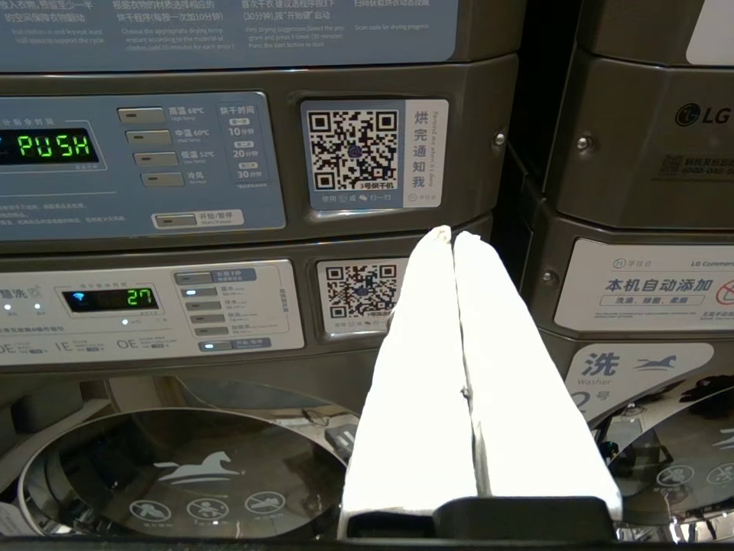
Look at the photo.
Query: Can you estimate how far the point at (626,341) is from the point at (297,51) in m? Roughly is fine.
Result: The point at (297,51) and the point at (626,341) are 0.41 metres apart.
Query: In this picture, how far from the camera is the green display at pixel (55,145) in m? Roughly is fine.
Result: In this image, the depth of the green display at pixel (55,145) is roughly 0.34 metres.
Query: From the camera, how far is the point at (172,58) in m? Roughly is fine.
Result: The point at (172,58) sits 0.31 metres from the camera.
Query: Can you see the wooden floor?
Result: No
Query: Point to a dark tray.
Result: I don't see the dark tray anywhere in the frame.
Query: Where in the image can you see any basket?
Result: I don't see the basket anywhere in the frame.
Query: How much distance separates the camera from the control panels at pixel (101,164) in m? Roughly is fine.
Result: Judging by eye, the control panels at pixel (101,164) are 0.35 metres from the camera.
